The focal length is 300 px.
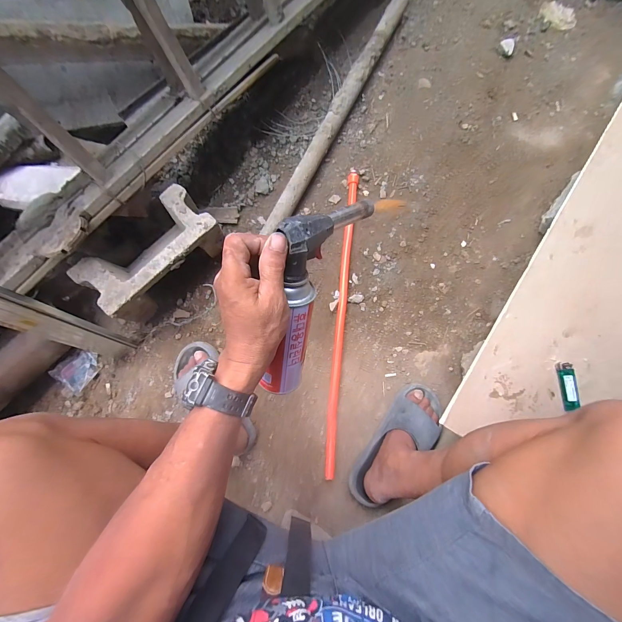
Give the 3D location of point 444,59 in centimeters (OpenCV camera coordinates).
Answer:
(38.6, -72.9, 88.0)

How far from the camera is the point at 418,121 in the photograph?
2.815 ft

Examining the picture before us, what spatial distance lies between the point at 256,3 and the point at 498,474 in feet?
3.38

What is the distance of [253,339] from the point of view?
0.965 feet

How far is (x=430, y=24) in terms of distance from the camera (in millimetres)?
907

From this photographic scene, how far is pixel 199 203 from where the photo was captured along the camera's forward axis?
0.84 metres

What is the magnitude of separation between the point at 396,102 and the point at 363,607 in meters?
1.08

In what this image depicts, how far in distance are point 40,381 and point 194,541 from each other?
2.255ft

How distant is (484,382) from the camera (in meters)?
0.53

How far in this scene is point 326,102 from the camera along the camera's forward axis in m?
0.87

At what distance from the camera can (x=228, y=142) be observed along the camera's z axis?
0.86 m

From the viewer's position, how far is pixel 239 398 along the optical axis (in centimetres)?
29.7

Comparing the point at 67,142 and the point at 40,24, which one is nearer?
the point at 67,142

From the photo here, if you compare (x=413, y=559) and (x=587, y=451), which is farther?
(x=413, y=559)

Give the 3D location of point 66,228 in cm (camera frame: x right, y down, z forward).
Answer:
(-46.9, -15.7, 58.2)

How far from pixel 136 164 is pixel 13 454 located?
576mm

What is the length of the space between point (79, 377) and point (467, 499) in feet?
2.70

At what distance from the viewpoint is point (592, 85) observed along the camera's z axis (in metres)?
0.84

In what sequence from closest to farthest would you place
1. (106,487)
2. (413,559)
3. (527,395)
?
(106,487)
(413,559)
(527,395)

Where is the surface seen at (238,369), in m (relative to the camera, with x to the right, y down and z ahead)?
(-0.072, 0.058, 0.301)

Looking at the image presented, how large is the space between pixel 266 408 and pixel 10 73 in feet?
3.02

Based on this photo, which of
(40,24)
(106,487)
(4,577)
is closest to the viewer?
(4,577)
